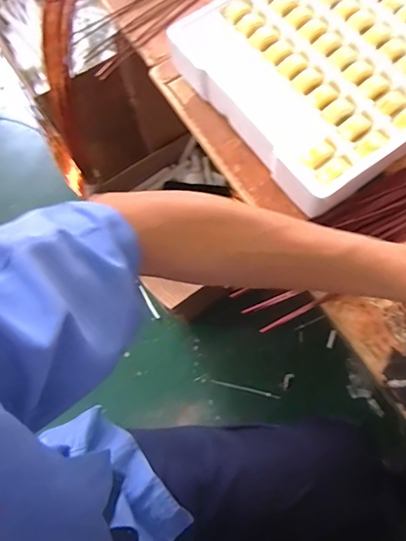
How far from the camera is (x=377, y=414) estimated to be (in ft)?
3.620

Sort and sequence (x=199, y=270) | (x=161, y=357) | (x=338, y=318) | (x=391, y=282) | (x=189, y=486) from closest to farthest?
(x=391, y=282) → (x=199, y=270) → (x=338, y=318) → (x=189, y=486) → (x=161, y=357)

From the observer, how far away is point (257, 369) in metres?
1.193

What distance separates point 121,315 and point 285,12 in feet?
1.427

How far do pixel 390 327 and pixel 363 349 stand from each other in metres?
0.038

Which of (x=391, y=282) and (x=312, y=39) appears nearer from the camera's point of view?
(x=391, y=282)

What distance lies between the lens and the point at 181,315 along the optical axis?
1.249 meters

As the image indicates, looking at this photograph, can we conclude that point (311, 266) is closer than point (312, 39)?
Yes

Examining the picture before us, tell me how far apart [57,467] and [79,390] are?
56mm

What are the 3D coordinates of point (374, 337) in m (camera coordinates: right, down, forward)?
(0.184, 0.070, 0.444)

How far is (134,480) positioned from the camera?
550 millimetres

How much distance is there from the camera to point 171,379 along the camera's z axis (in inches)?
47.02

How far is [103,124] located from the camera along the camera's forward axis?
1.044m

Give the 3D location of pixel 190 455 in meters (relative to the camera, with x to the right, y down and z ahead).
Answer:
(-0.012, 0.230, 0.560)

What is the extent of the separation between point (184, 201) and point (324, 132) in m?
0.218

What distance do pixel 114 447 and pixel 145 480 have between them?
0.183 ft

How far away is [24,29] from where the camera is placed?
3.242 ft

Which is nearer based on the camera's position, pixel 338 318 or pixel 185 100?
pixel 338 318

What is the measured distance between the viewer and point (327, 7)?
0.499 metres

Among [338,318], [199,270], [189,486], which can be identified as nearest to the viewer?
[199,270]

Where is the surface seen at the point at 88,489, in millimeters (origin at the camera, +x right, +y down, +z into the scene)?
(-70, 136, 286)

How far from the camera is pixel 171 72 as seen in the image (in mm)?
561

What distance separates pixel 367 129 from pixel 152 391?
0.923m
